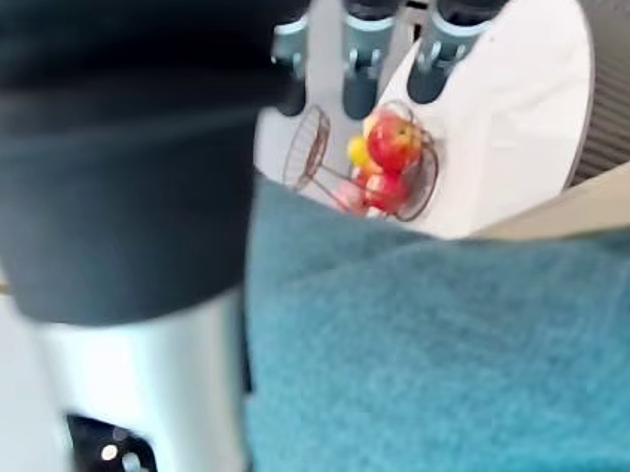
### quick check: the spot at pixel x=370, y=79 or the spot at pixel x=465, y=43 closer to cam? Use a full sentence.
Of the spot at pixel x=370, y=79 and the spot at pixel x=465, y=43, the shallower in depth is the spot at pixel x=465, y=43.

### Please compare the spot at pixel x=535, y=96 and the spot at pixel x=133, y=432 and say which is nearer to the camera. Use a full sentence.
Weighing the spot at pixel x=535, y=96 against the spot at pixel x=133, y=432 for camera distance, the nearer is the spot at pixel x=133, y=432.

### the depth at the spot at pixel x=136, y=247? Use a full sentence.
The z-distance from the camera to the spot at pixel x=136, y=247 is 60mm.

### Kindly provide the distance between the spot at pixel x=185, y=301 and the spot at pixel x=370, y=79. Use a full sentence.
As the crow flies, the spot at pixel x=185, y=301 to the spot at pixel x=370, y=79 is 134mm.

